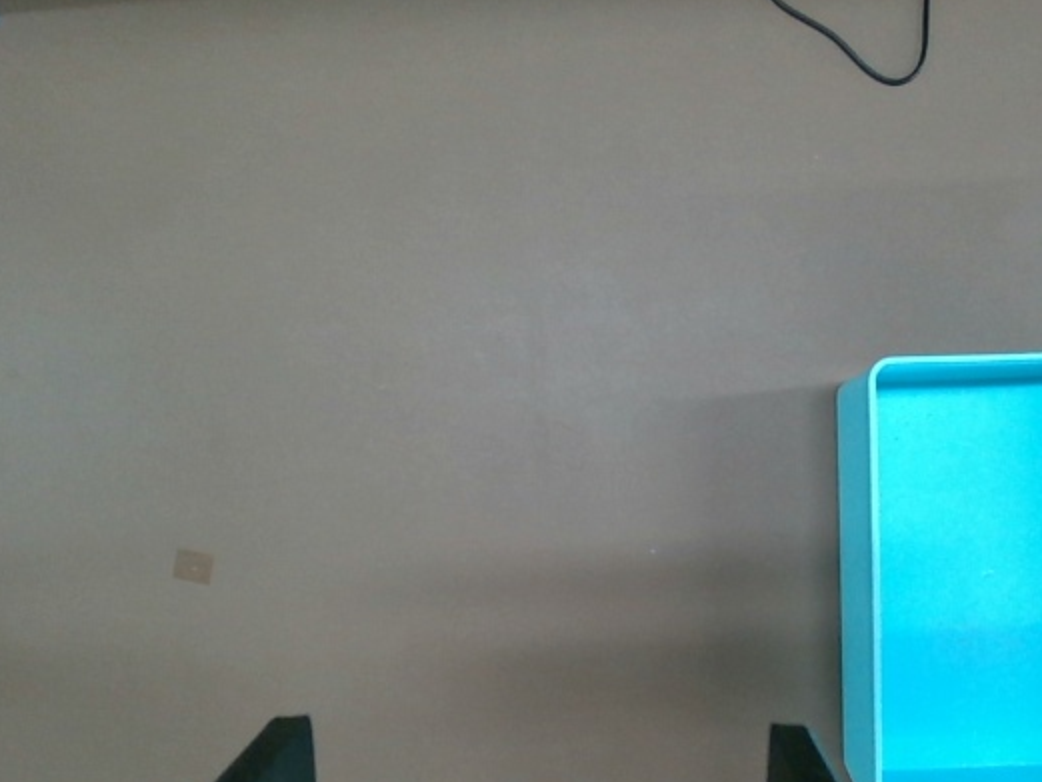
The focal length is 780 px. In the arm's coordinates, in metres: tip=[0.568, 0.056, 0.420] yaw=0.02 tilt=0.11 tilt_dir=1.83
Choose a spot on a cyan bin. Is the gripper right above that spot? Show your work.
Cyan bin: pixel (855, 581)
Spot straight below the gripper: (594, 533)
Offset right in the picture ≈ 0.179 m
Offset up in the picture ≈ -0.031 m
Picture right, in the arm's axes = (cos(yaw), sin(yaw)) = (cos(0.02), sin(0.02)) = (1.000, 0.020)
Picture up, in the arm's axes = (-sin(yaw), cos(yaw)) = (-0.020, 1.000)
Move = offset right × picture right + offset up × picture up = 0.179 × (1.000, 0.020) + (-0.031) × (-0.020, 1.000) = (0.180, -0.027) m
New position = tip + move = (0.568, 0.056) + (0.180, -0.027) = (0.748, 0.029) m
Distance to move = √(0.180² + (-0.027)²) = 0.182 m
Lined up (within 0.02 m)? 0.182 ≥ 0.02, so no
